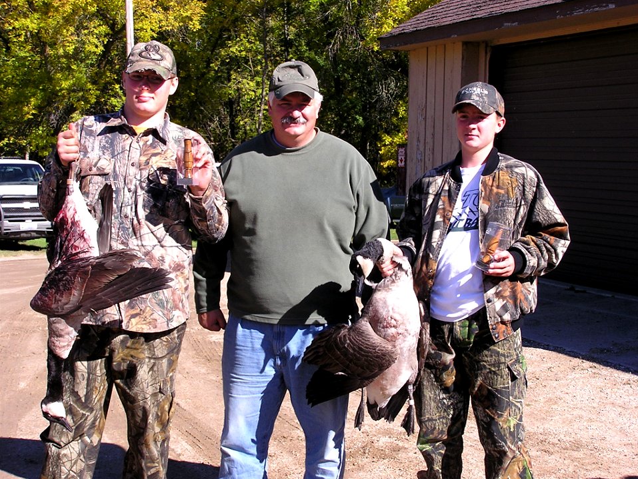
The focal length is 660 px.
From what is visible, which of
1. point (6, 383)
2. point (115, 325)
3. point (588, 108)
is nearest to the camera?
point (115, 325)

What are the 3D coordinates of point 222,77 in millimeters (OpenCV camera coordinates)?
(-3708, -6202, 25439)

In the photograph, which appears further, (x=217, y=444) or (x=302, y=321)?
(x=217, y=444)

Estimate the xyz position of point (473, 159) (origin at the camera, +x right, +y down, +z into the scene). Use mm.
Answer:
(804, -414, 3445)

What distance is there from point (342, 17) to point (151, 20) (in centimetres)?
810

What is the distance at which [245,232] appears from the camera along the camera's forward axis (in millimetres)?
3403

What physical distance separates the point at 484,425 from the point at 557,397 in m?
2.37

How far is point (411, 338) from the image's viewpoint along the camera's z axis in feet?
10.4

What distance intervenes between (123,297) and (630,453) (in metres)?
3.46

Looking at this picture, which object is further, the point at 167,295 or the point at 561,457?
the point at 561,457

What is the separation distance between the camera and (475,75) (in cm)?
941

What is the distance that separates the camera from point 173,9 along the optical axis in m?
19.6

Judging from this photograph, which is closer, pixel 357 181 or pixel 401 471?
pixel 357 181

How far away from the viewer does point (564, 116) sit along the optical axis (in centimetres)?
918

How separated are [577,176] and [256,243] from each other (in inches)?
276

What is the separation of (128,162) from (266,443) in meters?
1.61

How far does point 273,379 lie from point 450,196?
1.31 meters

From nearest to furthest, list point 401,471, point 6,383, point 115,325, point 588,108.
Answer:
point 115,325
point 401,471
point 6,383
point 588,108

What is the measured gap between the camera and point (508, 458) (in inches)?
130

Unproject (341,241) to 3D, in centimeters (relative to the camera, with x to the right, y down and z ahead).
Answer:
(11, 1, 339)

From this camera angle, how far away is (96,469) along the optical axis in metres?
4.39

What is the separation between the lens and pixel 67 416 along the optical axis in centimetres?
323

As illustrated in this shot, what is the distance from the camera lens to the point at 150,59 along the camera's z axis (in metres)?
3.27
